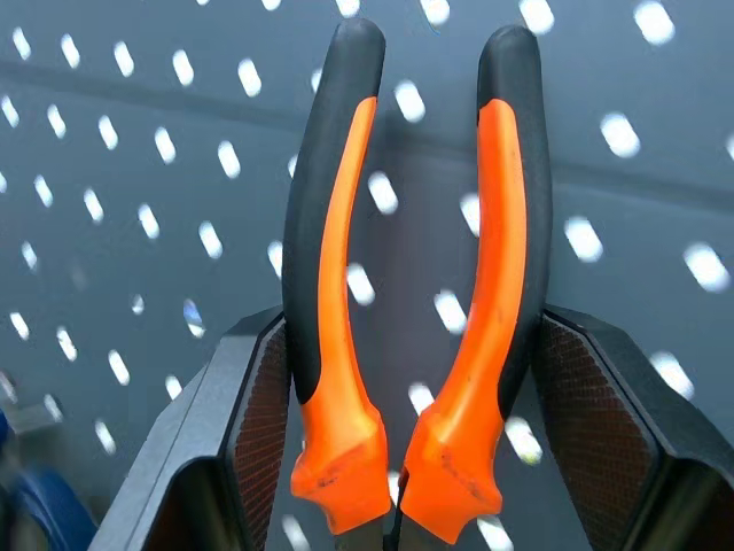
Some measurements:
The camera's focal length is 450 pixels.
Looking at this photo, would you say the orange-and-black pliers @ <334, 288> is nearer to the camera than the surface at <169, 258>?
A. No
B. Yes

B. Yes

